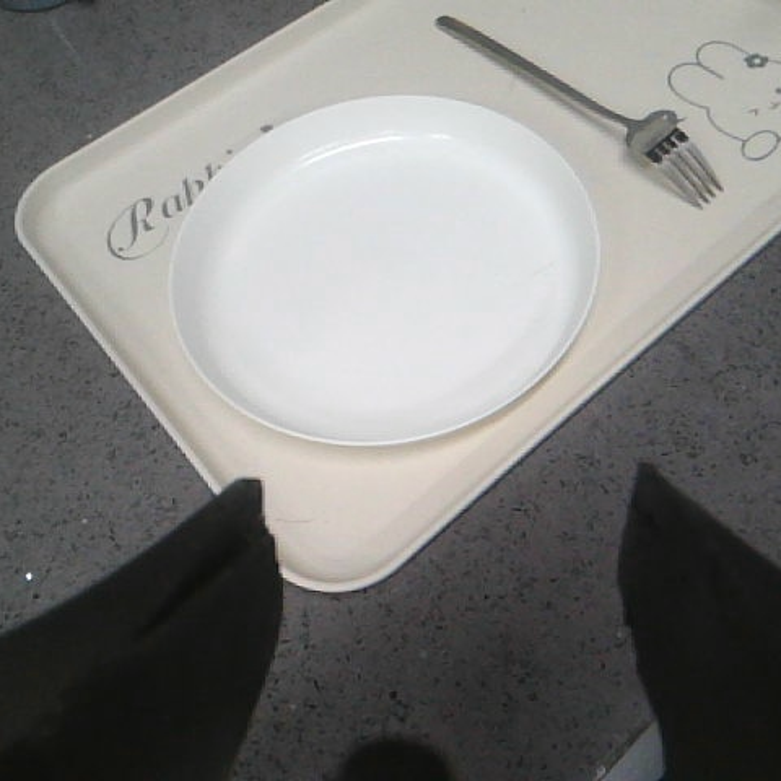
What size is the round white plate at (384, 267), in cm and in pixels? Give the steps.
True size: about 18.3 cm
Opposite edges: (171, 270), (597, 270)
Apparent size = 597 - 171 = 426 px
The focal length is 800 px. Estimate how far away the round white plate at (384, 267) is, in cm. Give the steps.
Distance from the camera = focal length * true size / apparent size = 800 * 18.3 / 426 = 34.4 cm
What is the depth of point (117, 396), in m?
0.337
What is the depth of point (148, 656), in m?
0.075
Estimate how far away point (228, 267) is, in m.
0.362
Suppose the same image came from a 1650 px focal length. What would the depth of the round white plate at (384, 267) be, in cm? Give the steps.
Distance from the camera = focal length * true size / apparent size = 1650 * 18.3 / 426 = 70.9 cm
